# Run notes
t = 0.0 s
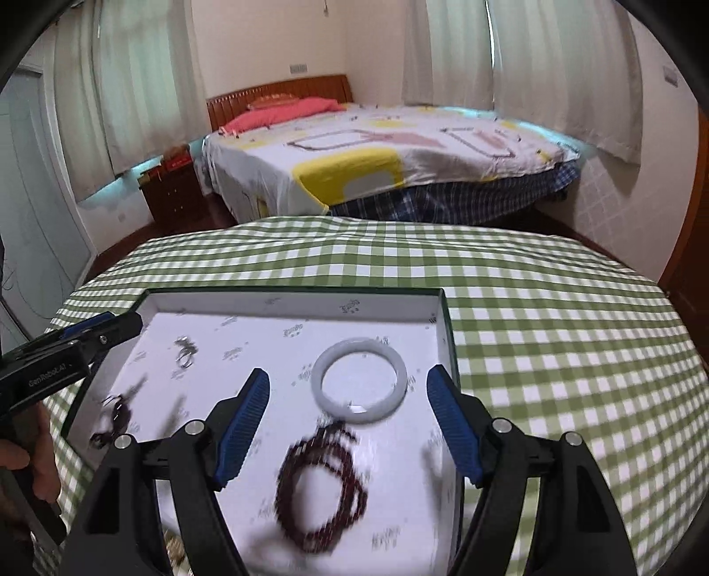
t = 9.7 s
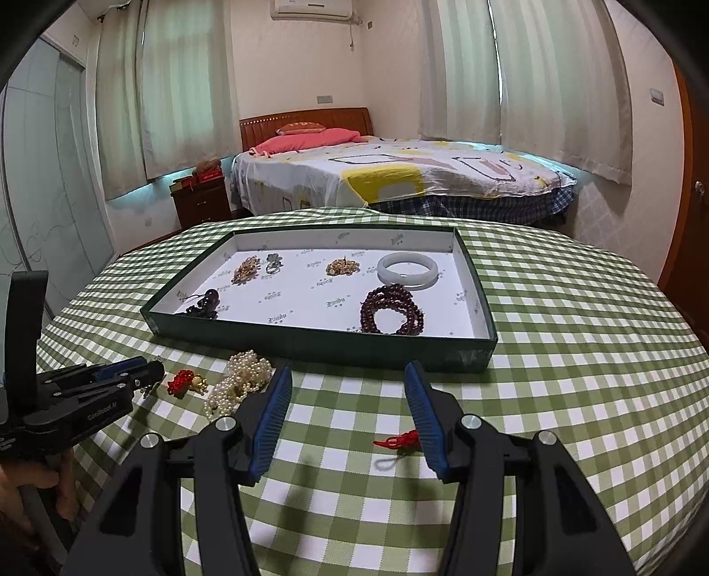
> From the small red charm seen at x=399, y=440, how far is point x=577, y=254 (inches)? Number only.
17.6
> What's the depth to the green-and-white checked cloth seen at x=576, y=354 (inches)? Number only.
7.0
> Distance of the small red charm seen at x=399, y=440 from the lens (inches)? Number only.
5.6
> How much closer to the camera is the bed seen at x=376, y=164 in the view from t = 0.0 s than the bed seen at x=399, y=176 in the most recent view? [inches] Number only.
5.5
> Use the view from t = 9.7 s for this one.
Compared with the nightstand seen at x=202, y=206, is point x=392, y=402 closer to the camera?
yes
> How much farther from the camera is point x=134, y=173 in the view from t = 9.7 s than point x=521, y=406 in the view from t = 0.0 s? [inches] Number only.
55.6
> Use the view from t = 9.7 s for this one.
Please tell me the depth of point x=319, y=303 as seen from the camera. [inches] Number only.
10.7
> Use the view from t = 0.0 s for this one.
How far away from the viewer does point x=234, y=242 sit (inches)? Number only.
15.0
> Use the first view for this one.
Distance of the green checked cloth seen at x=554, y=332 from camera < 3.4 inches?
no
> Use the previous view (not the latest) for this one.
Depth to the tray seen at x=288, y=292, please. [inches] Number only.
9.3
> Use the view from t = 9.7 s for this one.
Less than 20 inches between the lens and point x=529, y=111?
no
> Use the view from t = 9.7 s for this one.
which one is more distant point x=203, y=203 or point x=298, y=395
point x=203, y=203
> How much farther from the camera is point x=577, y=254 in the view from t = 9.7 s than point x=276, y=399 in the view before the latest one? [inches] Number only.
5.6
